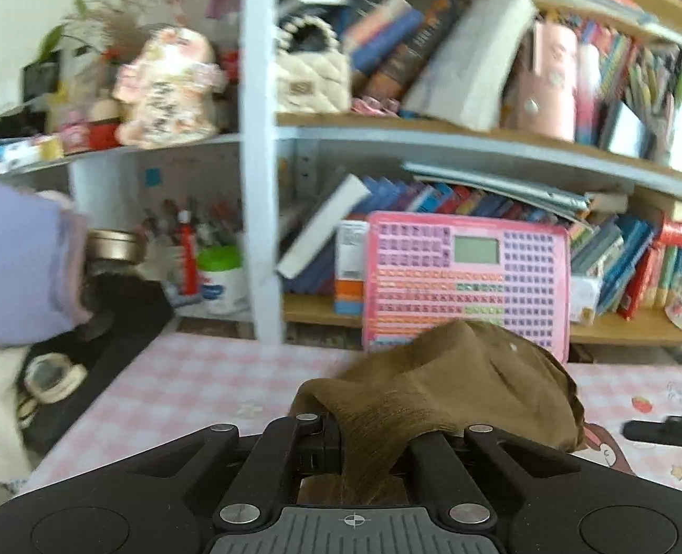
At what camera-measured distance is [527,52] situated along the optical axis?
0.405 metres

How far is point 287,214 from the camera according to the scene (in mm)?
633

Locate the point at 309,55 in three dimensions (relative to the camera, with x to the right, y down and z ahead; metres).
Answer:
(-0.044, -0.293, 0.459)

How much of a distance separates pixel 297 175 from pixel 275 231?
262 millimetres

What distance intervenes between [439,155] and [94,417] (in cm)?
65.7

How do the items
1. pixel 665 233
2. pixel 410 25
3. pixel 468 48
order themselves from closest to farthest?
pixel 468 48 → pixel 410 25 → pixel 665 233

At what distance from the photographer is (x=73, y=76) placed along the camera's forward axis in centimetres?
74.7

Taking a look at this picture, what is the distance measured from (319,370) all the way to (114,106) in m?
0.565

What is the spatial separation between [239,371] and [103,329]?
220 millimetres

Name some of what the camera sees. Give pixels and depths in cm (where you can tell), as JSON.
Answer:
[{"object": "brown garment", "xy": [450, 388]}, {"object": "dark bag", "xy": [94, 345], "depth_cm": 47.6}, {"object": "pink toy keyboard", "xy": [465, 278], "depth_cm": 53.2}, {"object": "bookshelf", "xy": [460, 136]}, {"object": "pink checked tablecloth", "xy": [187, 388], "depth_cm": 47.7}]

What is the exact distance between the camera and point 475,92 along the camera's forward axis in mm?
408

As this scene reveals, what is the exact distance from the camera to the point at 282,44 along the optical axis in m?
0.465

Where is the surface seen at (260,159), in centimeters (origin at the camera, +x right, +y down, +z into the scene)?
(-10.7, -15.5, 49.5)

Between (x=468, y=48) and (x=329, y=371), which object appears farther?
(x=329, y=371)

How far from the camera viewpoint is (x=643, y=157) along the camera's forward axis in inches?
16.82

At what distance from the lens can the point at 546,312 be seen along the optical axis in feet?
1.718

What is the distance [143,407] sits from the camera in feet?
1.432

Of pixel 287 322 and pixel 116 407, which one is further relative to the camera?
pixel 287 322
